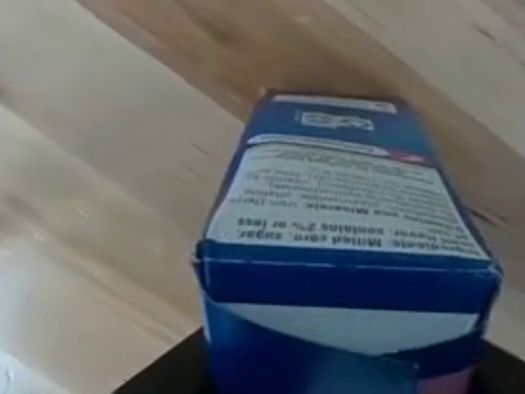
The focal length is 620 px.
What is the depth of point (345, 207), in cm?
8.5
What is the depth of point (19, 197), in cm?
21.7
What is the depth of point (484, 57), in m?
0.179
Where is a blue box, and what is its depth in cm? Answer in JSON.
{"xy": [349, 271], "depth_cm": 7.1}
